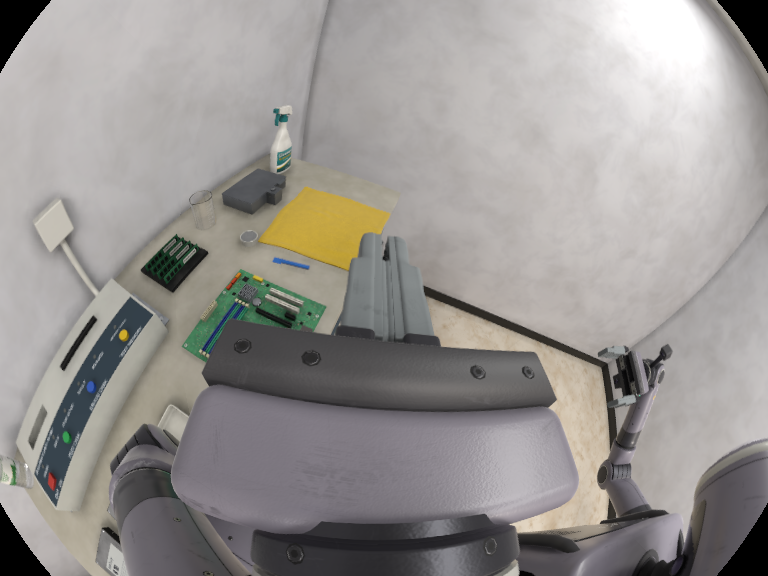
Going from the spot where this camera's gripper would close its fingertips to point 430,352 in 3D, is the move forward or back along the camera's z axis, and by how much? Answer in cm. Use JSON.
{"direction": "back", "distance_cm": 8.4}

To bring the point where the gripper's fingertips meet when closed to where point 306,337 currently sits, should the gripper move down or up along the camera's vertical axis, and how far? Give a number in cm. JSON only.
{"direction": "down", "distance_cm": 3.1}

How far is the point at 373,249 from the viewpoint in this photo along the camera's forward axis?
0.417ft

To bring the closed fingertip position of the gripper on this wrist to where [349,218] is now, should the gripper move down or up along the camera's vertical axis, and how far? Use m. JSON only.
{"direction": "up", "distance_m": 0.202}

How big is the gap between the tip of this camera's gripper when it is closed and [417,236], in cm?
139.6

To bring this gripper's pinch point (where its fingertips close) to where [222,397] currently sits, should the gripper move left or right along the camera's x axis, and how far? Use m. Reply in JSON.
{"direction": "left", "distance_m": 0.032}

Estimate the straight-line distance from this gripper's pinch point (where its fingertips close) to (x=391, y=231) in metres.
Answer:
1.415

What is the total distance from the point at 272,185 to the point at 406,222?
2.766ft

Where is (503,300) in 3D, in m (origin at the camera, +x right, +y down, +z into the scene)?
(0.803, 0.084, 1.658)

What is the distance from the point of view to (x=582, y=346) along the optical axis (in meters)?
1.734

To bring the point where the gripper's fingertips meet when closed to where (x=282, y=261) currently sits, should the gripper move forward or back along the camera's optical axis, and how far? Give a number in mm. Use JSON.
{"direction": "forward", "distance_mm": 488}

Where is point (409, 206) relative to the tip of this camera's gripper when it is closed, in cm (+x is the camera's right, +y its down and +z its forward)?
(14.0, -42.1, 122.7)

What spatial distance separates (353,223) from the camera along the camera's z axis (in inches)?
31.78

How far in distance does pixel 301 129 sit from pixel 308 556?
1.489 metres

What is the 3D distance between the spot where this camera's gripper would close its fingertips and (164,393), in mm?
530

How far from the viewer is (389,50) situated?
32.13 inches

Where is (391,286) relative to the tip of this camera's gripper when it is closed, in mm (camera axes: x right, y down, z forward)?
(5, 18, -45)

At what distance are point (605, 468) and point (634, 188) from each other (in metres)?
1.278

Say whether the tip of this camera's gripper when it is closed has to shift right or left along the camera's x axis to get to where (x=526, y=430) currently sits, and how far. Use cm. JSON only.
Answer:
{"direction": "right", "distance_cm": 3.7}

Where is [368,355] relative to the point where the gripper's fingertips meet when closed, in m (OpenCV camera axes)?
(-0.002, 0.035, -0.088)
